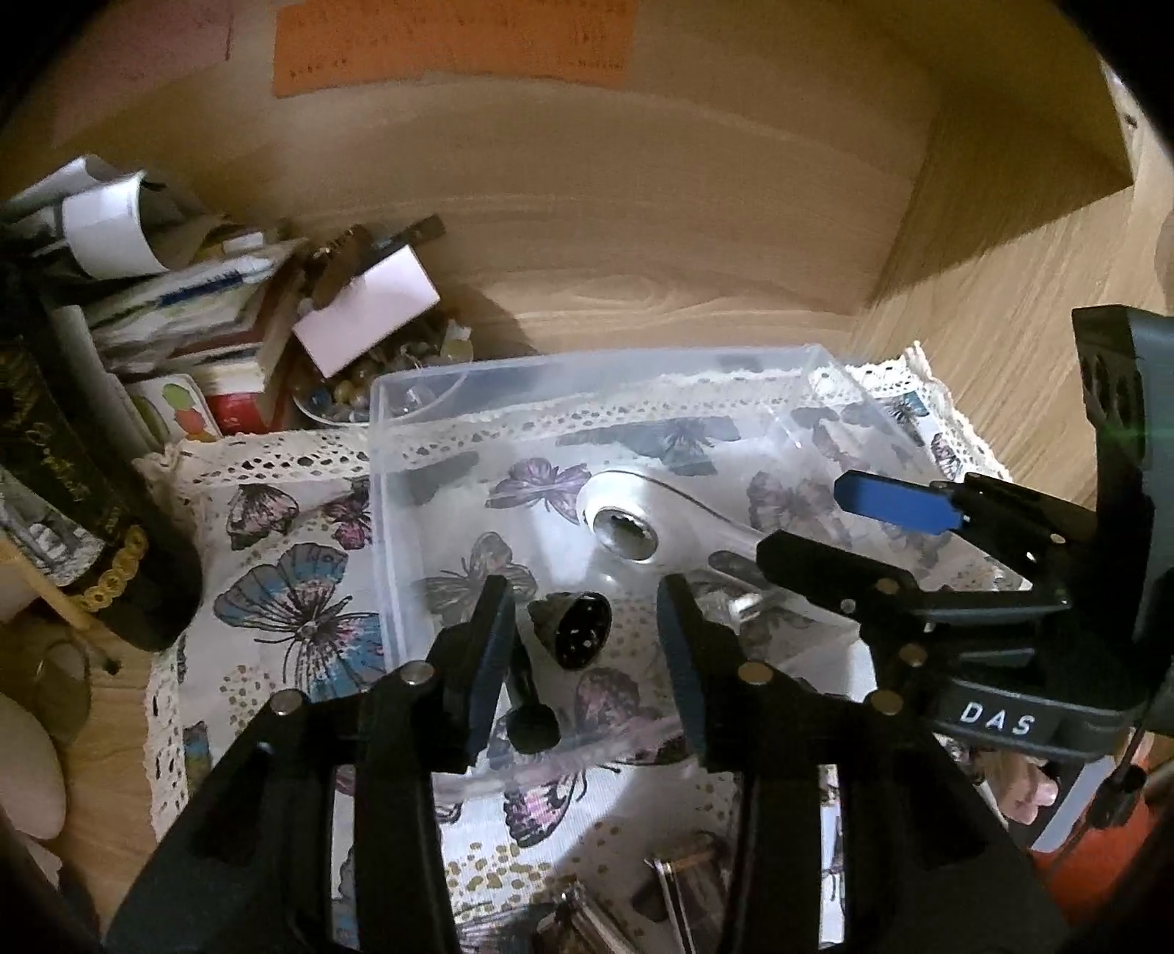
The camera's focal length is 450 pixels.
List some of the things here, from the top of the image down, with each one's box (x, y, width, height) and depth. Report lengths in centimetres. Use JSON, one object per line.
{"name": "pink paper note", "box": [294, 246, 146, 131], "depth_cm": 19.1}
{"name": "clear plastic container", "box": [370, 346, 584, 455], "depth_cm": 24.2}
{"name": "butterfly print tablecloth", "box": [146, 349, 861, 603], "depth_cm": 18.4}
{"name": "book", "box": [203, 352, 93, 82], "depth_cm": 17.6}
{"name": "book", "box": [186, 354, 88, 44], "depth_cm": 15.2}
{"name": "black plastic spoon", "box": [506, 637, 55, 117], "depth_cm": 14.2}

